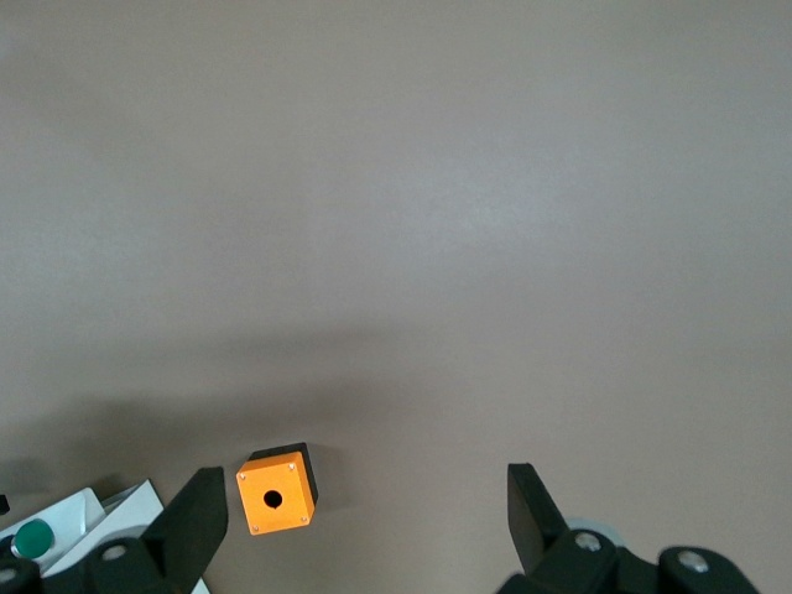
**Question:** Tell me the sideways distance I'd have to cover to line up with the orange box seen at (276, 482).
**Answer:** Left 5.0 inches

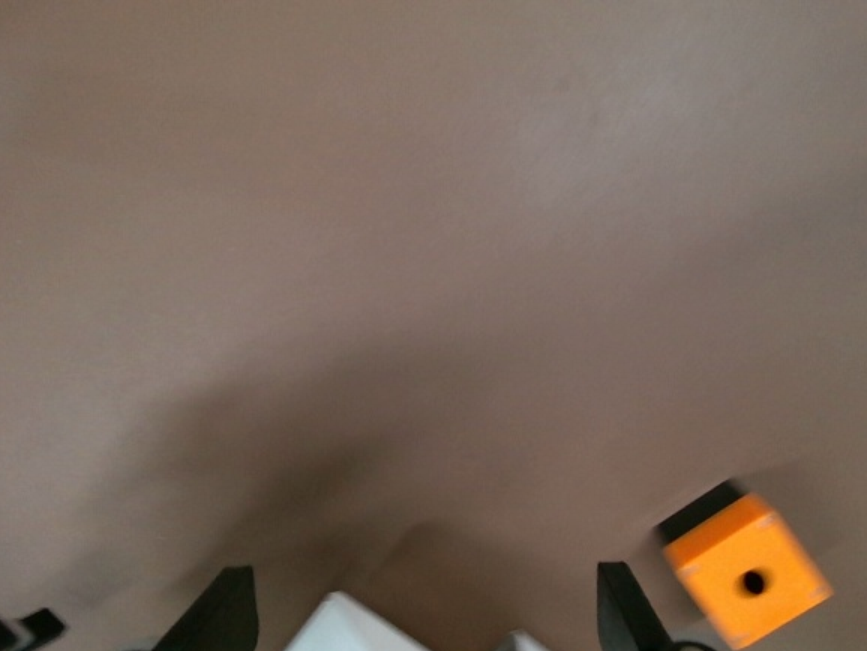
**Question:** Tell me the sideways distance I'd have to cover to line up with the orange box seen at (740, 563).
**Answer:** Right 7.8 inches

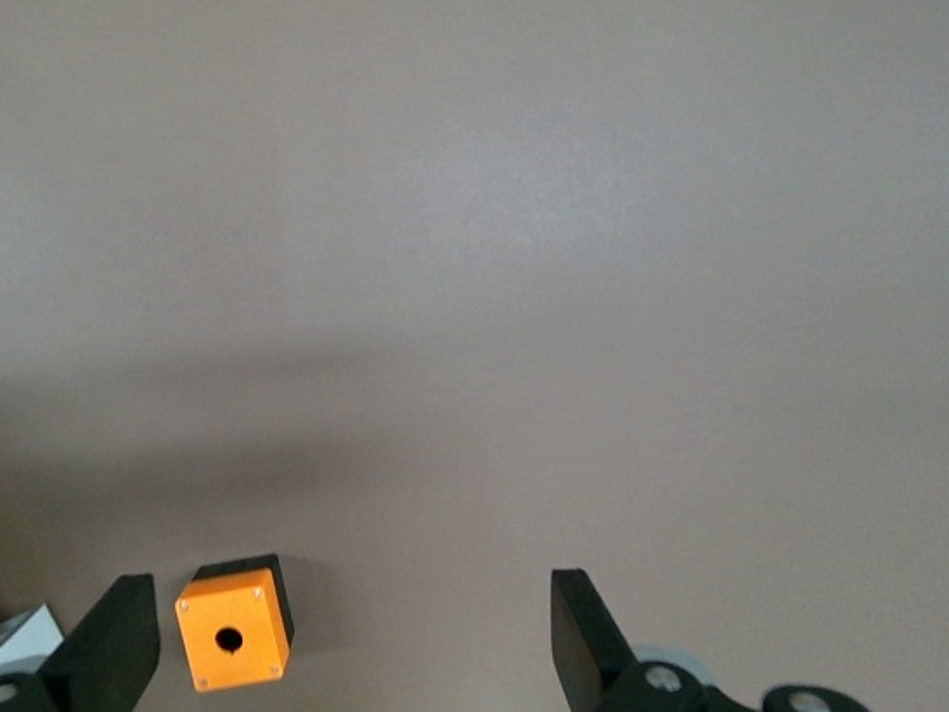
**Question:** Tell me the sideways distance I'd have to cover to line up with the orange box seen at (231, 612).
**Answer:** Left 4.6 inches

